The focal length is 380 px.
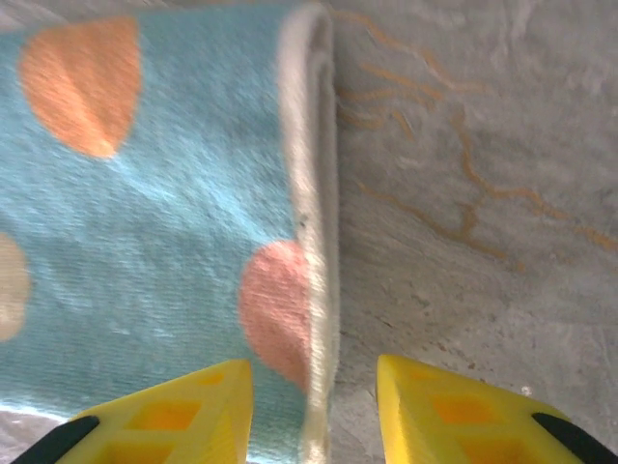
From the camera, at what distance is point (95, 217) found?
118 mm

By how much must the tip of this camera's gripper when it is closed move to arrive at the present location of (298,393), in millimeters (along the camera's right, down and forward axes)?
(-4, 9, 11)

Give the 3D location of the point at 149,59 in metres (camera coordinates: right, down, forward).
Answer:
(-0.043, -0.046, 0.100)

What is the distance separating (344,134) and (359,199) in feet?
0.061

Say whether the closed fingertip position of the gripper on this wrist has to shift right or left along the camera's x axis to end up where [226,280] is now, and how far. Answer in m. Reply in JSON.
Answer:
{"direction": "left", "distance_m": 0.025}

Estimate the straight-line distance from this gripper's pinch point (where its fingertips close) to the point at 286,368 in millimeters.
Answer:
14

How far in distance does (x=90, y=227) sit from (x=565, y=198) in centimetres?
13.6

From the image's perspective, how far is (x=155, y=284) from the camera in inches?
4.55

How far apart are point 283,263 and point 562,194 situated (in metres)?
0.072

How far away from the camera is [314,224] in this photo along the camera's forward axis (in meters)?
0.095

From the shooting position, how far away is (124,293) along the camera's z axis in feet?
0.391

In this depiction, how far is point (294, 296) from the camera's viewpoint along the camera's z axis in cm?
10.0

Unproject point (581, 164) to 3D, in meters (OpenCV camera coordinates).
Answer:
(0.065, -0.016, 0.089)

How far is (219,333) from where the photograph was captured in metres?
0.111

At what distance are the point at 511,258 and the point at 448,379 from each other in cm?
4.0

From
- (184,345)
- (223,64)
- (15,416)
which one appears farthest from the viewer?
(15,416)

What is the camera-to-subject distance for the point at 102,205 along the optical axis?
0.117m

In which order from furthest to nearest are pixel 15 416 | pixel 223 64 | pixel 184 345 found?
1. pixel 15 416
2. pixel 184 345
3. pixel 223 64

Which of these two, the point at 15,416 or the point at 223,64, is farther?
the point at 15,416

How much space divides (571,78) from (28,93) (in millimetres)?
148

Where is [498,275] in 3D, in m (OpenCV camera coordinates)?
(0.050, 0.011, 0.099)

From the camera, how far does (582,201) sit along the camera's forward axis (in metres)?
0.091

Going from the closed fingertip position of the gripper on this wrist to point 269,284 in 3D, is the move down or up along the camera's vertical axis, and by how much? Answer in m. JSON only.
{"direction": "up", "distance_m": 0.021}

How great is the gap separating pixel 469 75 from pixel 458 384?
0.072 meters

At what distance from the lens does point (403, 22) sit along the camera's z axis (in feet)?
0.313

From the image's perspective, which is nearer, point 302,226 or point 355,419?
point 302,226
